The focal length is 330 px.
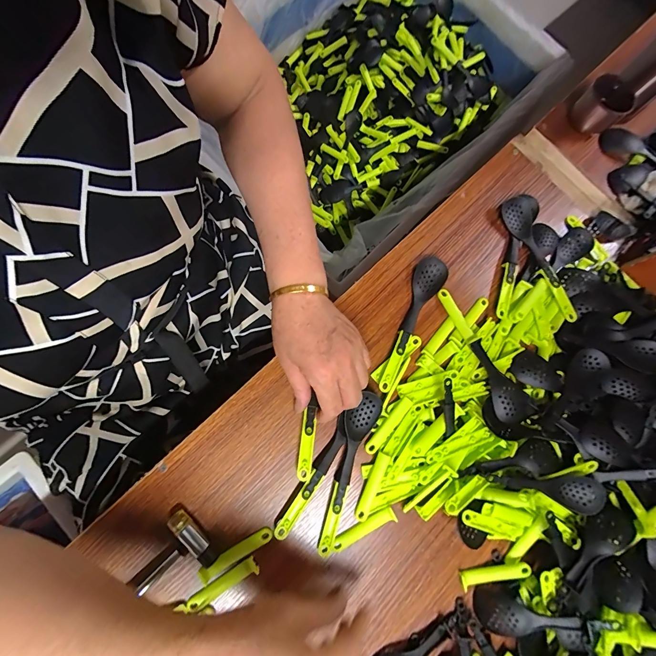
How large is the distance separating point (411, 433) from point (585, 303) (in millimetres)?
281

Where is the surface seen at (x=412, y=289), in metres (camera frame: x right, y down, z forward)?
(0.107, -0.049, 0.421)

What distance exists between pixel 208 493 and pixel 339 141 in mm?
814

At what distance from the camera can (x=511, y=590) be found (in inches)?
14.43

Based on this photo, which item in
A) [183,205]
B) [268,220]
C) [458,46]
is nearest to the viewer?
[183,205]

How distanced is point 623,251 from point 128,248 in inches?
24.53

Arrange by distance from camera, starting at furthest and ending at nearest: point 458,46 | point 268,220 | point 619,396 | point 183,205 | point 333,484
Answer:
point 458,46 > point 619,396 > point 333,484 > point 268,220 > point 183,205

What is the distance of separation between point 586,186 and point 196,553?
69.1 cm

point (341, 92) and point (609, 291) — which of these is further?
point (341, 92)

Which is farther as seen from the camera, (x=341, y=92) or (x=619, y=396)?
(x=341, y=92)

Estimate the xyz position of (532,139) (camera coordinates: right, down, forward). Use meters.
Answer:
(0.301, -0.277, 0.488)

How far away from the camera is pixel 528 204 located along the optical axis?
1.485ft

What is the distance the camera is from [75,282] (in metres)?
0.21

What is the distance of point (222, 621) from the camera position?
0.26m

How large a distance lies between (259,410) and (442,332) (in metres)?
0.24

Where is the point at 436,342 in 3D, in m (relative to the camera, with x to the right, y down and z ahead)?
(0.136, 0.018, 0.416)

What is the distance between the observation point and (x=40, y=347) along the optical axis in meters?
0.21

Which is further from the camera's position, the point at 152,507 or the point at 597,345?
the point at 597,345

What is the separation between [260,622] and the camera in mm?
265

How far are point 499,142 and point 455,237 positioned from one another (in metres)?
0.43

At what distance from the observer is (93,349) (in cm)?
24.5

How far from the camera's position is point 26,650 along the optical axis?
0.21 m

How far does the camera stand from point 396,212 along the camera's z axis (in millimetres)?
694
